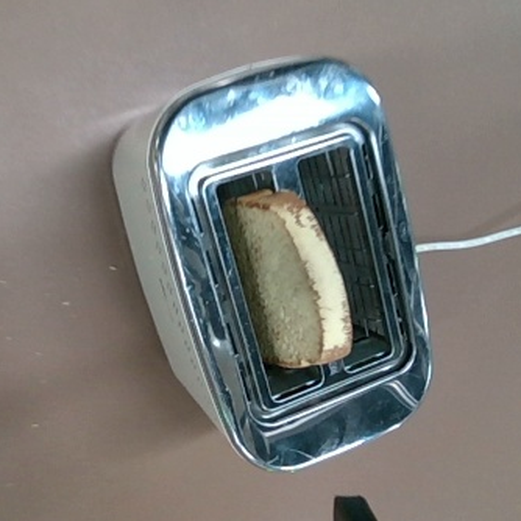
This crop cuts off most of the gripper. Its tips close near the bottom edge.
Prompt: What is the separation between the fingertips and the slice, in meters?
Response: approximately 0.193 m

